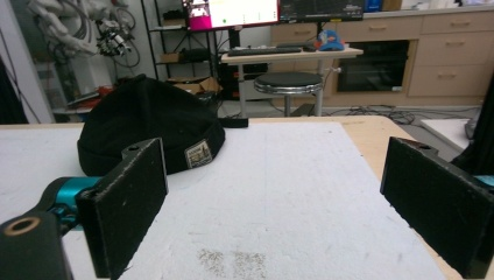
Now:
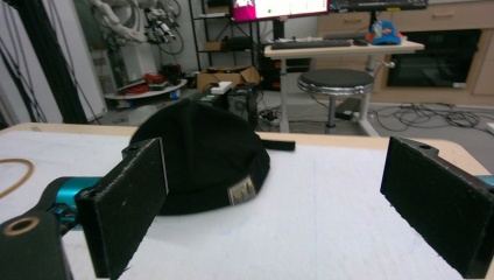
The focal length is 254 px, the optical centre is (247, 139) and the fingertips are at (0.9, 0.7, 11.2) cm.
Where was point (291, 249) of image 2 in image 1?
[244, 193]
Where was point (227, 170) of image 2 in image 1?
[184, 136]
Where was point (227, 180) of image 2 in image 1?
[184, 143]
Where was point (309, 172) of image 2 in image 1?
[261, 140]
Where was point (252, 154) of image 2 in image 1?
[207, 124]
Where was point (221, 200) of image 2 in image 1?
[181, 162]
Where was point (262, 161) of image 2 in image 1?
[217, 131]
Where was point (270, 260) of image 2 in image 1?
[226, 202]
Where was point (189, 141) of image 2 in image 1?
[146, 110]
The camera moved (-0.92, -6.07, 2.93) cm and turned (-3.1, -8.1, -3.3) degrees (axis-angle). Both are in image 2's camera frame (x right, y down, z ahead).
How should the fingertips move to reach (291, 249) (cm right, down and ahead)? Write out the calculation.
Match in image 1: (244, 193)
Lens distortion: small
With the camera's turn undone = (244, 193) rotated by (3.1, 8.1, 3.3) degrees = (277, 180)
Disparity in y = 180 − 249 = -69 px
Pixels from centre = 180 − 139 = 41 px
Depth = (focal length × move down − pixels from centre × move ahead) / disparity = (254 × (-6.07) − 41 × 2.93) / (-69) = (-1541.78 − 120.13) / (-69) = -1661.91 / (-69) = 24.1 cm
Right of the camera = (x − centre x) × depth / focal length = (291 − 247) × 24.1 / 254 = 4.2 cm
Down from the camera = (y − centre y) × depth / focal length = (249 − 139) × 24.1 / 254 = 10.4 cm
Offset = (right, down, depth) − fingertips = (4.2, 10.4, 24.1) − (0.9, 0.7, 11.2) = (3.3, 9.7, 12.9) cm
Between the fingers? no
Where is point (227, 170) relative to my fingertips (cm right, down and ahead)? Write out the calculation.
Match in image 1: (184, 136)
Lens distortion: small
With the camera's turn undone = (184, 136) rotated by (3.1, 8.1, 3.3) degrees = (222, 120)
Disparity in y = 120 − 170 = -50 px
Pixels from centre = 120 − 139 = -19 px
Depth = (focal length × move down − pixels from centre × move ahead) / disparity = (254 × (-6.07) − (-19) × 2.93) / (-50) = (-1541.78 − (-55.67)) / (-50) = -1486.11 / (-50) = 29.7 cm
Right of the camera = (x − centre x) × depth / focal length = (227 − 247) × 29.7 / 254 = -2.3 cm
Down from the camera = (y − centre y) × depth / focal length = (170 − 139) × 29.7 / 254 = 3.6 cm
Offset = (right, down, depth) − fingertips = (-2.3, 3.6, 29.7) − (0.9, 0.7, 11.2) = (-3.2, 2.9, 18.5) cm
Between the fingers? no
